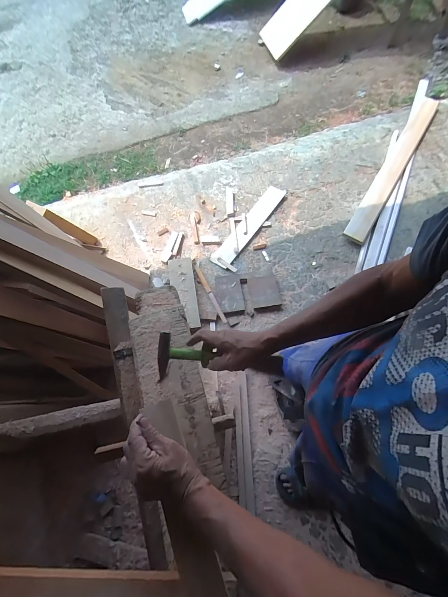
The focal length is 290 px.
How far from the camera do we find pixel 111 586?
481 millimetres

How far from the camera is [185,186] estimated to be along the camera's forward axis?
1718 millimetres

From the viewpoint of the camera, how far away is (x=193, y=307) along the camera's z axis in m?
1.384

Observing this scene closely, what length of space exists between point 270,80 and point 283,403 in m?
2.434

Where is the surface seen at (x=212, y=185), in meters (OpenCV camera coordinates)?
(-0.067, -0.677, 1.734)

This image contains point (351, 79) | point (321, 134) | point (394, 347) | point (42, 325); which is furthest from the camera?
point (351, 79)

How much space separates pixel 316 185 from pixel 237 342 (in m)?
1.504

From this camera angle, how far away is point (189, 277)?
145.4 centimetres

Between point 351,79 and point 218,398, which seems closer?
point 218,398

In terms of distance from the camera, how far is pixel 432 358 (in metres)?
0.247

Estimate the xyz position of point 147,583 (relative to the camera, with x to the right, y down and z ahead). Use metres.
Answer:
(-0.128, 0.477, 0.485)

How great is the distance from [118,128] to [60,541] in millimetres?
2289

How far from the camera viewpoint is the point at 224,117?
2.068 meters

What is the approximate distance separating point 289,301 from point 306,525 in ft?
2.983

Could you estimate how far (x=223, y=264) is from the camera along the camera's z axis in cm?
151.3

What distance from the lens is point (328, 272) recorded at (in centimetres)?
150.7

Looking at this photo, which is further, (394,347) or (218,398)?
(218,398)

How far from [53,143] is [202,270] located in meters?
1.514

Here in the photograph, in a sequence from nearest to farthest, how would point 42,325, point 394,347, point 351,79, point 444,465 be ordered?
point 444,465 < point 394,347 < point 42,325 < point 351,79

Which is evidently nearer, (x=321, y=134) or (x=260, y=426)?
(x=260, y=426)

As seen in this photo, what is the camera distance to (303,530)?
1085 mm

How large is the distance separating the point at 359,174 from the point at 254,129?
80.1cm

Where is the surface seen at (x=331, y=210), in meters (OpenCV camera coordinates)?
(0.612, -0.503, 1.656)
